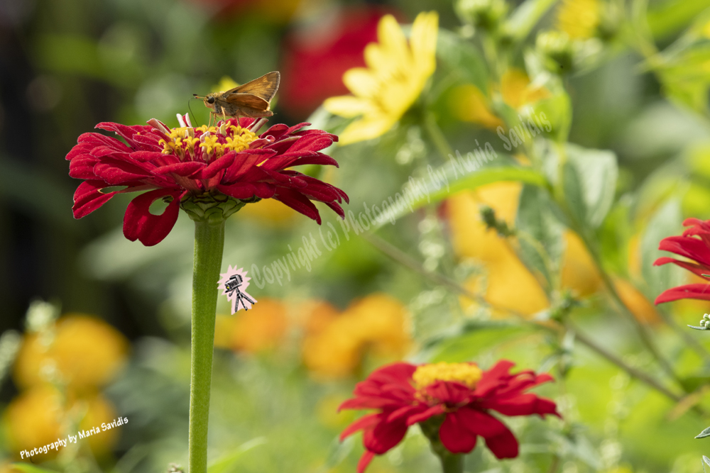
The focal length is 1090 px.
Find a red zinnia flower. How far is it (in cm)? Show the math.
Position in the image: (199, 171)
Edges: (71, 175), (337, 164)
Size in pixels = √((337 - 71)² + (175 - 164)²) = 266 px
Real size ≈ 7.9 cm
Depth = focal length × real size / size in pixels = 1090 × 7.9 / 266 = 32.4 cm
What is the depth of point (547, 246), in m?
0.42
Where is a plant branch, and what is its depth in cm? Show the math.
Position in the image: (539, 325)
Edges: (363, 237), (703, 413)
Size in pixels = √((703 - 363)² + (413 - 237)²) = 383 px
Real size ≈ 14.4 cm
Depth = focal length × real size / size in pixels = 1090 × 14.4 / 383 = 41.0 cm
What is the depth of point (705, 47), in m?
0.40
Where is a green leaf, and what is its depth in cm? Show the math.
Position in the image: (453, 186)
Edges: (375, 221), (539, 173)
Size in pixels = √((539 - 375)² + (221 - 173)²) = 171 px
Real size ≈ 6.0 cm
Depth = focal length × real size / size in pixels = 1090 × 6.0 / 171 = 38.2 cm
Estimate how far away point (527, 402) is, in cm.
33.9
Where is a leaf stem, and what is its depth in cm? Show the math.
Position in the image: (629, 313)
Edges: (578, 232), (681, 386)
Size in pixels = √((681 - 578)² + (386 - 232)²) = 185 px
Real size ≈ 7.0 cm
Depth = focal length × real size / size in pixels = 1090 × 7.0 / 185 = 41.2 cm
